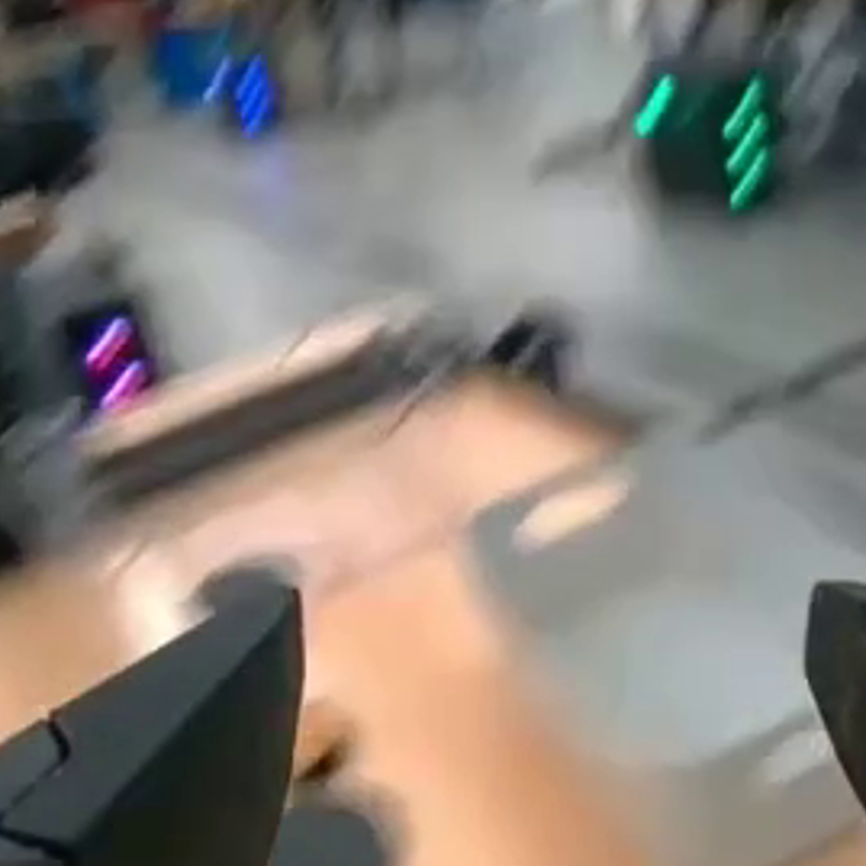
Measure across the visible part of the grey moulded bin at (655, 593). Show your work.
Actual size ≈ 14.4 cm
Edges: (568, 740), (844, 544)
Size in pixels = sqrt((844 - 568)^2 + (740 - 544)^2) = 339 px
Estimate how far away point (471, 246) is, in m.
3.860
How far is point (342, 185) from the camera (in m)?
4.602
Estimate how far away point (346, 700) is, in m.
0.524
